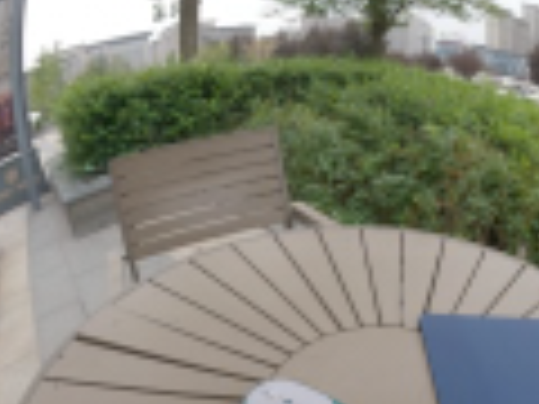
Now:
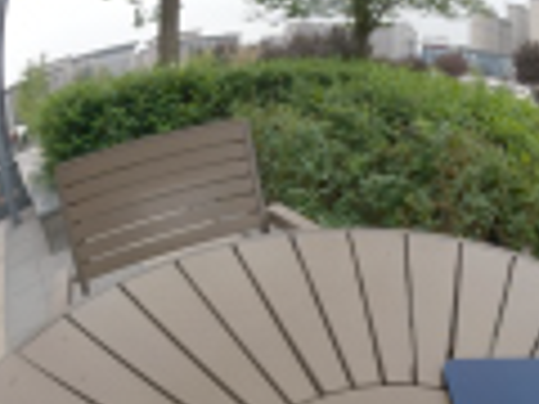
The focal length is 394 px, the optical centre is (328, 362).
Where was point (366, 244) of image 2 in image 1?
[373, 238]
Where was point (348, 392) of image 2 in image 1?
[356, 330]
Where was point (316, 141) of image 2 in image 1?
[332, 141]
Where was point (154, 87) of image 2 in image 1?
[177, 83]
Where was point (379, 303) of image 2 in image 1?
[380, 278]
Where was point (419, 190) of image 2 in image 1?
[427, 190]
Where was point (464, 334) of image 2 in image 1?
[437, 299]
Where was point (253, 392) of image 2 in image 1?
[298, 327]
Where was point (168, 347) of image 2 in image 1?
[237, 301]
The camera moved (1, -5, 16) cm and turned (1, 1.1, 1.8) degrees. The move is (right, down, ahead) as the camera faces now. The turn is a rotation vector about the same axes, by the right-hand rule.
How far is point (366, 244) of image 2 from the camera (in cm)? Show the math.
In image 1: (373, 238)
Lens distortion: small
Corrected for the turn = (373, 238) rotated by (-1, -1.1, -1.8) degrees = (361, 245)
Parallax in x = 361 - 366 = -5 px, too small to triangulate
Depth ~ 44.6 cm
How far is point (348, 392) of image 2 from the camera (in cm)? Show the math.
In image 1: (356, 330)
Lens distortion: small
Corrected for the turn = (356, 330) rotated by (-1, -1.1, -1.8) degrees = (347, 336)
Parallax in y = 336 - 392 = -56 px
Pixels from centre = 336 - 362 = -26 px
Depth = (focal length * move down - pixels from centre * move ahead) / parallax = (394 * (-5) - (-26) * 16) / (-56) = (-1970 - (-416)) / (-56) = -1554 / (-56) = 27.8 cm
